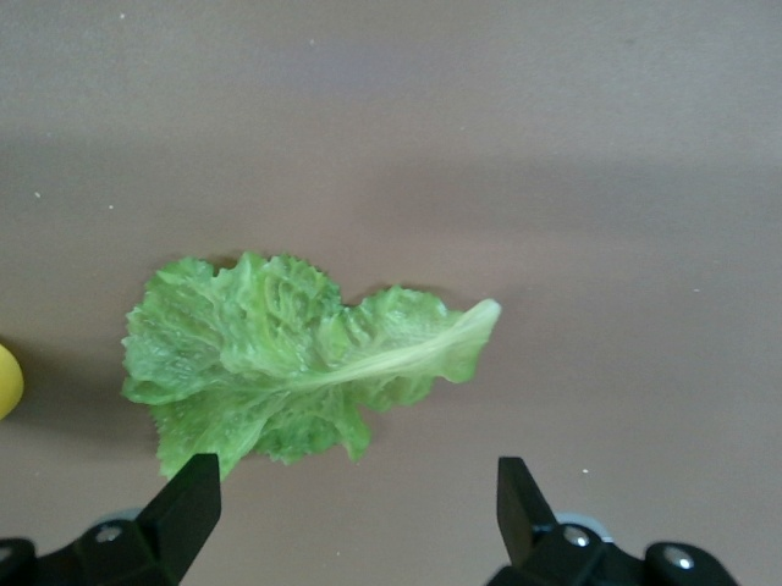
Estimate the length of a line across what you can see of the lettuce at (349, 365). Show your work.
Real size ≈ 15.5 cm
Edge pixels: (125, 365), (474, 365)
Size in pixels = 474 - 125 = 349 px
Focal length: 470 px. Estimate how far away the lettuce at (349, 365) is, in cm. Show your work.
Depth = focal length · real size / size in pixels = 470 · 15.5 / 349 = 20.9 cm
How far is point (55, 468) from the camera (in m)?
0.242
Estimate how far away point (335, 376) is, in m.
0.206
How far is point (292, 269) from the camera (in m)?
0.210
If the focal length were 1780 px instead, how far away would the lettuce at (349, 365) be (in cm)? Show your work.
Depth = focal length · real size / size in pixels = 1780 · 15.5 / 349 = 79.1 cm
